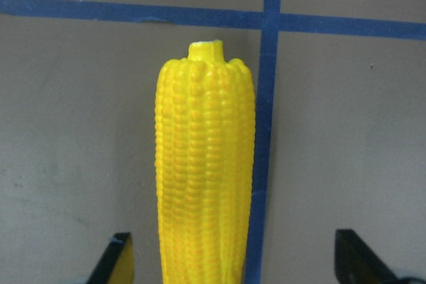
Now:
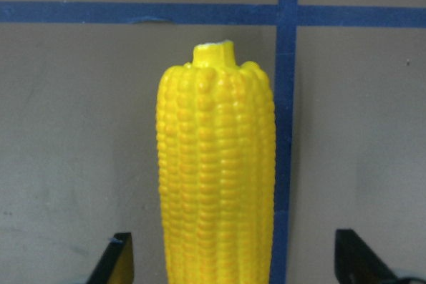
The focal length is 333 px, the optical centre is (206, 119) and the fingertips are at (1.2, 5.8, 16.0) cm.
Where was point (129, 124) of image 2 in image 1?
[131, 108]
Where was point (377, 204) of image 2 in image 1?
[343, 189]
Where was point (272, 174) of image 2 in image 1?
[251, 154]
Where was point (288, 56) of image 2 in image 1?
[270, 57]
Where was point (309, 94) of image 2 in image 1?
[287, 89]
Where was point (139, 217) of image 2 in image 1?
[135, 192]
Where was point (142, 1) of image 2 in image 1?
[147, 4]
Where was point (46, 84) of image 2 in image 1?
[59, 71]
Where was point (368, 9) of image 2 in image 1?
[339, 19]
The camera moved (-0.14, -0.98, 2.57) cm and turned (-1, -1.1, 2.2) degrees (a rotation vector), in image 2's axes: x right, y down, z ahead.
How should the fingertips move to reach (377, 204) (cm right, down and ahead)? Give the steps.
In image 1: (343, 189)
Lens distortion: small
Without the rotation = (343, 189) rotated by (1, 1.1, -2.2) degrees = (353, 178)
Parallax in y = 178 - 204 = -26 px
Pixels from centre = 178 - 119 = 59 px
Depth = (focal length * move down - pixels from centre * move ahead) / parallax = (333 * (-0.98) - 59 * 2.57) / (-26) = (-326.34 - 151.63) / (-26) = -477.97 / (-26) = 18.4 cm
Right of the camera = (x - centre x) * depth / focal length = (377 - 206) * 18.4 / 333 = 9.4 cm
Down from the camera = (y - centre y) * depth / focal length = (204 - 119) * 18.4 / 333 = 4.7 cm
Offset = (right, down, depth) - fingertips = (9.4, 4.7, 18.4) - (1.2, 5.8, 16.0) = (8.2, -1.1, 2.4) cm
Is that point where the fingertips would close? no
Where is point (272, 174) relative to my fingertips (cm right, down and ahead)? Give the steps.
In image 1: (251, 154)
Lens distortion: small
Without the rotation = (251, 154) rotated by (1, 1.1, -2.2) degrees = (259, 146)
Parallax in y = 146 - 174 = -28 px
Pixels from centre = 146 - 119 = 27 px
Depth = (focal length * move down - pixels from centre * move ahead) / parallax = (333 * (-0.98) - 27 * 2.57) / (-28) = (-326.34 - 69.39) / (-28) = -395.73 / (-28) = 14.1 cm
Right of the camera = (x - centre x) * depth / focal length = (272 - 206) * 14.1 / 333 = 2.8 cm
Down from the camera = (y - centre y) * depth / focal length = (174 - 119) * 14.1 / 333 = 2.3 cm
Offset = (right, down, depth) - fingertips = (2.8, 2.3, 14.1) - (1.2, 5.8, 16.0) = (1.6, -3.5, -1.9) cm
Is that point where the fingertips would close? no
